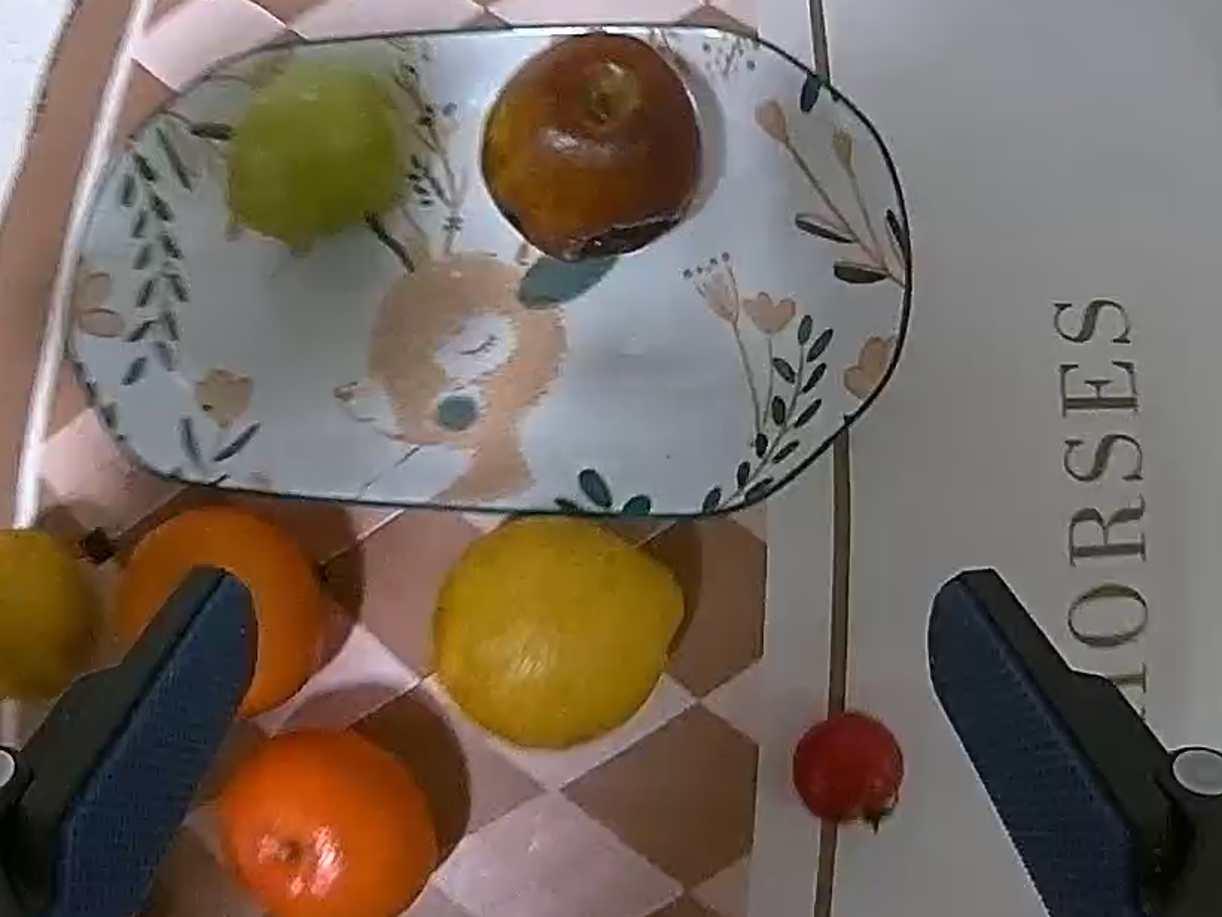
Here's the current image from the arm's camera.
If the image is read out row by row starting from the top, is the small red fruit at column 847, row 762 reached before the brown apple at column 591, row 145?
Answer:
no
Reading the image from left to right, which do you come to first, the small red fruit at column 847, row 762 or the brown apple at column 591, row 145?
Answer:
the brown apple
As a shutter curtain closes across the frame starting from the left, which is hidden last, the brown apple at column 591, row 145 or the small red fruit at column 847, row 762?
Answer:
the small red fruit
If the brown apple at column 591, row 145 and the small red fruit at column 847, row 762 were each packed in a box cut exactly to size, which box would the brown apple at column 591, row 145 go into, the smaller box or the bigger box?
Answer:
the bigger box
